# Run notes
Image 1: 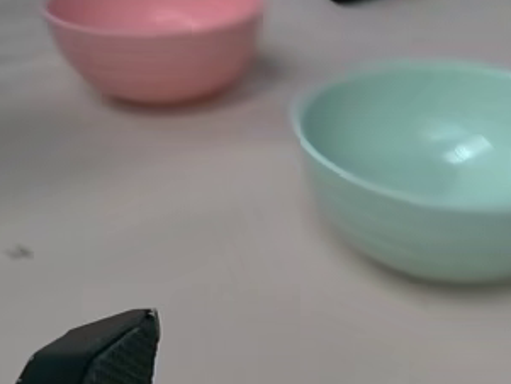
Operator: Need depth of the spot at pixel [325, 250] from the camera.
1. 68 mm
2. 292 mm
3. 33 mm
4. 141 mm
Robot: 2.
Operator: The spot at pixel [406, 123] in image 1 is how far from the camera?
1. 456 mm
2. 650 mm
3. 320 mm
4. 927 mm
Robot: 3.
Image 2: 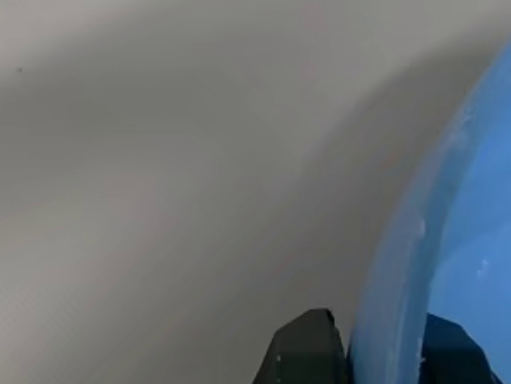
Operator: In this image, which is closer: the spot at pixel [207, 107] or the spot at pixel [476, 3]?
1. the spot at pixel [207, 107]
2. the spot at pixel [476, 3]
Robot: 1.
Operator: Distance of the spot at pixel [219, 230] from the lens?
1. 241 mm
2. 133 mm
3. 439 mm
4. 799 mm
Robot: 2.
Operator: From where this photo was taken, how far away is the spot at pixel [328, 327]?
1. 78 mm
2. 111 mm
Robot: 1.
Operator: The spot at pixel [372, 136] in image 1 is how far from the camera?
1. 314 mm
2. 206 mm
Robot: 1.
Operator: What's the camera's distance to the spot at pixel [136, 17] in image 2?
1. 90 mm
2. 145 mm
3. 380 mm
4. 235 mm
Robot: 2.
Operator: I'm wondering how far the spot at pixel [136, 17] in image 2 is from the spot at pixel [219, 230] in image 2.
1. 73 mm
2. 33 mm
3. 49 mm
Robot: 3.
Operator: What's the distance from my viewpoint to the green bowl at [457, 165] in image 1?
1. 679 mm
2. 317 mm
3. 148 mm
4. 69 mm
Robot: 2.
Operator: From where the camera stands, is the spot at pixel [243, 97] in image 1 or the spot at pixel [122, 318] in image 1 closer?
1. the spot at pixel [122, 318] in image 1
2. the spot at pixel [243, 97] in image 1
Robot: 1.
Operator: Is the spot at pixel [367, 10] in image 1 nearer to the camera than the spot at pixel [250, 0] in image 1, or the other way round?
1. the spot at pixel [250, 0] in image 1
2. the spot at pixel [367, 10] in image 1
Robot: 1.
